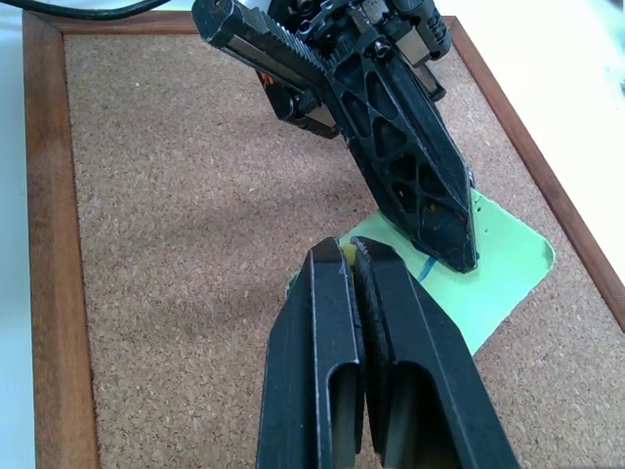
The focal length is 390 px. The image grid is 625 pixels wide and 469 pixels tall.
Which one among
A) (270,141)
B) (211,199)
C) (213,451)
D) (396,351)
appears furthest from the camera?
(270,141)

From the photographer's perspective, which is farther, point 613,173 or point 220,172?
point 613,173

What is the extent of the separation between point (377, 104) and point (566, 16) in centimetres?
39.1

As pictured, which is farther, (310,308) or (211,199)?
(211,199)

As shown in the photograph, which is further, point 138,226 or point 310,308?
point 138,226

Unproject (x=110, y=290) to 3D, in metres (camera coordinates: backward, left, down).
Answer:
(-0.157, 0.081, 0.023)

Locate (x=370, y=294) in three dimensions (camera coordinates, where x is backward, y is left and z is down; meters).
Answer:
(-0.073, -0.012, 0.011)

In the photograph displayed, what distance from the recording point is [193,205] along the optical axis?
0.183 metres

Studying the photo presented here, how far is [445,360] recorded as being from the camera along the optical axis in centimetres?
6.1

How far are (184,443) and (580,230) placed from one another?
0.807 ft

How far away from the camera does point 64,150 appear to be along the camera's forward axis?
7.02 inches

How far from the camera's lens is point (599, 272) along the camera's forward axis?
0.729 ft

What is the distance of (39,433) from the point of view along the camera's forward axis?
5.16 inches

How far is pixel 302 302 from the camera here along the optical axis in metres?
0.071

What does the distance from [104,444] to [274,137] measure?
6.26 inches

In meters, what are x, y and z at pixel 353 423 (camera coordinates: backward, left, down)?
(-0.060, -0.007, 0.030)

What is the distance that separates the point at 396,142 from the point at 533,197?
0.170m

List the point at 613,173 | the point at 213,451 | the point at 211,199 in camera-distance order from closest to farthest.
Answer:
the point at 213,451
the point at 211,199
the point at 613,173

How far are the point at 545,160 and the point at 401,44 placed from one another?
0.191m

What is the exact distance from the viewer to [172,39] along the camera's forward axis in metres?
0.225

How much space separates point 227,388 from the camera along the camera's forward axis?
15.2 centimetres

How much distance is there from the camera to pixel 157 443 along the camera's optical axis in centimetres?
13.8

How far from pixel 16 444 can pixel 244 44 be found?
15.3 centimetres
